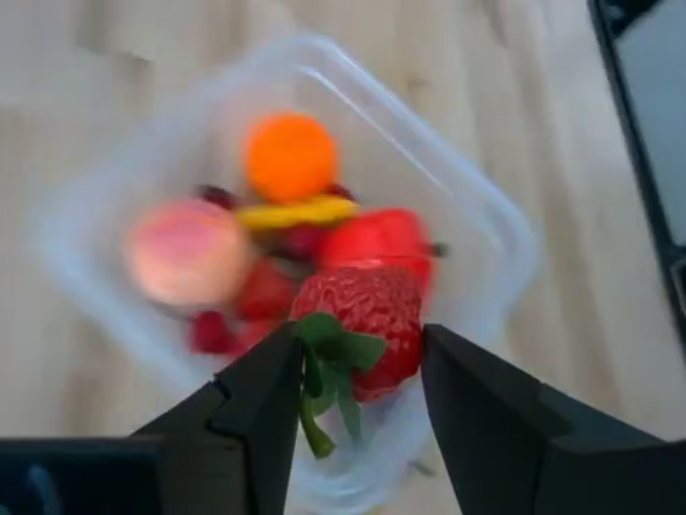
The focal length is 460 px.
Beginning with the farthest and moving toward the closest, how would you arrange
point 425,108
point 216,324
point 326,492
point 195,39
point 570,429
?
1. point 425,108
2. point 195,39
3. point 216,324
4. point 326,492
5. point 570,429

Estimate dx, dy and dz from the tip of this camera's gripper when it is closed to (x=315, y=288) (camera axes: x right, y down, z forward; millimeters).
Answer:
(-12, -12, 6)

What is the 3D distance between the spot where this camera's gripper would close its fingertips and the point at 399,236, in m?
0.126

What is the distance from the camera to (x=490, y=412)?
0.239 ft

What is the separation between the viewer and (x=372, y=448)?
19.7 centimetres

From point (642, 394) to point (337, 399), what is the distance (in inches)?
11.53

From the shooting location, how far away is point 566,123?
0.371 meters

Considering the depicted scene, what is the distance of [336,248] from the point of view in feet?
0.767

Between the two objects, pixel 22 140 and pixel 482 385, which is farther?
pixel 22 140

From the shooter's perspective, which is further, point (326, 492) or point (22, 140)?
point (22, 140)

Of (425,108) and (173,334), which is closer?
(173,334)

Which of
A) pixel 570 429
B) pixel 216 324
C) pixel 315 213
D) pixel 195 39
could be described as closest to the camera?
pixel 570 429

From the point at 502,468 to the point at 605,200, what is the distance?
343 mm

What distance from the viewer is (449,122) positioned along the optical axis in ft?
1.109

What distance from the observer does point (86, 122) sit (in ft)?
0.840

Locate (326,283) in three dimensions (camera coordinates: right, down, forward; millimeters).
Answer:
(-4, 7, 115)

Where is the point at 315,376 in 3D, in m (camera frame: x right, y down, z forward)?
(-0.006, 0.026, 0.102)

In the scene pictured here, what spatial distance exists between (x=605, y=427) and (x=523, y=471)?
0.012 meters

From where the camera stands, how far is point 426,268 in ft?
0.760

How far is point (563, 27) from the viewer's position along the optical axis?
1.342 ft

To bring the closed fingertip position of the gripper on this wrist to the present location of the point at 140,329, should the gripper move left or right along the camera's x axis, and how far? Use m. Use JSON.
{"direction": "left", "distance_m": 0.081}

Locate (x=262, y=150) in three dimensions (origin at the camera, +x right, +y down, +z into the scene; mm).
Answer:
(-43, -56, 242)

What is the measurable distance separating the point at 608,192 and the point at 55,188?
1.232 ft

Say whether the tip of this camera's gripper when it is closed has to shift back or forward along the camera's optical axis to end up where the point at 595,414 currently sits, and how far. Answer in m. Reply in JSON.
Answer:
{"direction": "back", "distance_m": 0.043}

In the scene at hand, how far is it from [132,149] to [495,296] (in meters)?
0.213

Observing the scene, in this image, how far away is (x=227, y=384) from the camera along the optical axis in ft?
0.237

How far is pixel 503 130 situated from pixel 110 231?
278mm
